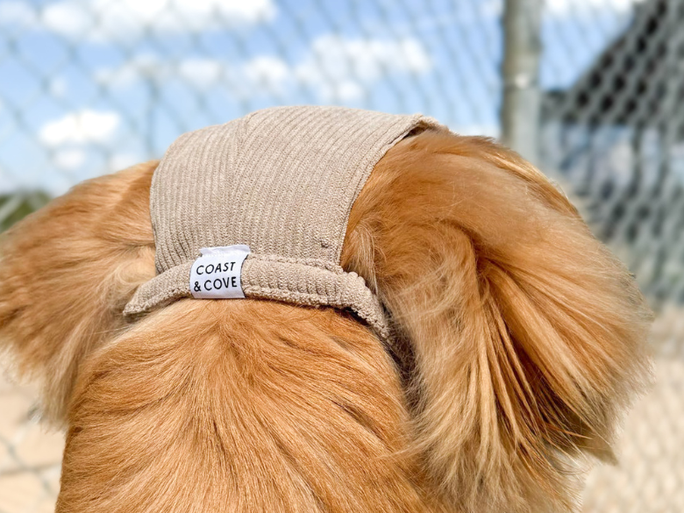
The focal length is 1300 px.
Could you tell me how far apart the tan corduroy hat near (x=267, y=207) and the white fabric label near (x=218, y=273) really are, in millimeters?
Close to 35 mm.

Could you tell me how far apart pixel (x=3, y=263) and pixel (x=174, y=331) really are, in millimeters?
Close to 140 mm.

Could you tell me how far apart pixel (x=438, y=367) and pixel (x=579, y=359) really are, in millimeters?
Close to 53 mm.

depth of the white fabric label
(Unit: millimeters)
Roughly 554 mm.

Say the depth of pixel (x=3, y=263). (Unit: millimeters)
Looks like 658 mm.

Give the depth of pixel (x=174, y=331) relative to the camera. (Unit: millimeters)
Around 557 mm.

